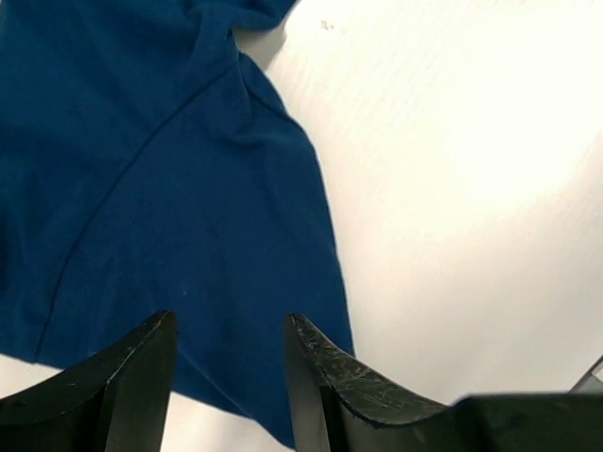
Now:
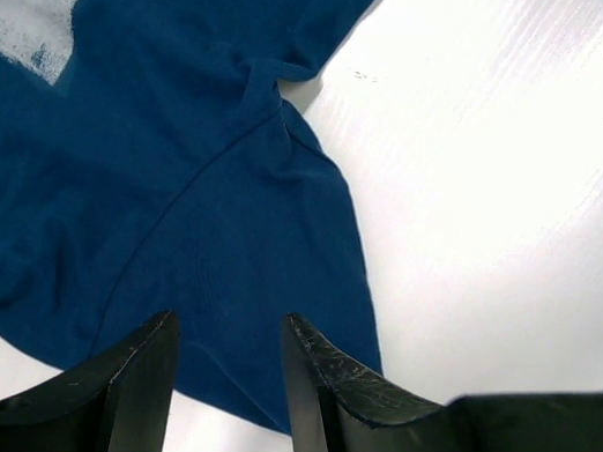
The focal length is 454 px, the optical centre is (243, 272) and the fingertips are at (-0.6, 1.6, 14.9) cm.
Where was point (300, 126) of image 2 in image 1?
[261, 83]
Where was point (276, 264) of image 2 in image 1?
[238, 237]
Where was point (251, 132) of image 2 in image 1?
[205, 89]
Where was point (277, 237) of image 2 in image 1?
[239, 208]
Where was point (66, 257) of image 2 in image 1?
[9, 234]
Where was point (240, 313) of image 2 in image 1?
[201, 292]
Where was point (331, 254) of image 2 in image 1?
[297, 225]
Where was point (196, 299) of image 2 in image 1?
[153, 278]
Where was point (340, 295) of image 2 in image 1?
[307, 270]
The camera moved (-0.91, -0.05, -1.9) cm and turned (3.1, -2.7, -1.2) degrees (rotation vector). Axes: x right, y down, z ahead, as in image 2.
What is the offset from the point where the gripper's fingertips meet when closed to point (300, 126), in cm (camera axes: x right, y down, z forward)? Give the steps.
Match in image 1: (261, 83)
Lens distortion: small
Without the rotation = (261, 83) rotated by (-3.1, 2.7, 1.2) degrees = (286, 111)
Parallax in y = 111 - 126 = -15 px
Pixels from centre = 111 - 272 = -161 px
Depth = (focal length · move down - pixels from centre · move ahead) / parallax = (454 · (-0.05) - (-161) · (-1.9)) / (-15) = (-22.7 - 305.9) / (-15) = -328.6 / (-15) = 21.9 cm
Right of the camera = (x - centre x) · depth / focal length = (300 - 243) · 21.9 / 454 = 2.7 cm
Down from the camera = (y - centre y) · depth / focal length = (126 - 272) · 21.9 / 454 = -7.0 cm
From the fingertips = (right, down, depth) - fingertips = (2.7, -7.0, 21.9) - (-0.6, 1.6, 14.9) = (3.3, -8.6, 7.0) cm
Would the fingertips close on that exact spot? no
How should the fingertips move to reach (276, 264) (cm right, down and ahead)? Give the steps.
Match in image 1: (238, 237)
Lens distortion: small
Without the rotation = (238, 237) rotated by (-3.1, 2.7, 1.2) degrees = (260, 262)
Parallax in x = 260 - 276 = -16 px
Pixels from centre = 260 - 243 = 17 px
Depth = (focal length · move right - pixels from centre · move ahead) / parallax = (454 · (-0.91) - 17 · (-1.9)) / (-16) = (-413.14 - (-32.3)) / (-16) = -380.84 / (-16) = 23.8 cm
Right of the camera = (x - centre x) · depth / focal length = (276 - 243) · 23.8 / 454 = 1.7 cm
Down from the camera = (y - centre y) · depth / focal length = (264 - 272) · 23.8 / 454 = -0.4 cm
From the fingertips = (right, down, depth) - fingertips = (1.7, -0.4, 23.8) - (-0.6, 1.6, 14.9) = (2.3, -2.0, 8.9) cm
Would the fingertips close on that exact spot? no
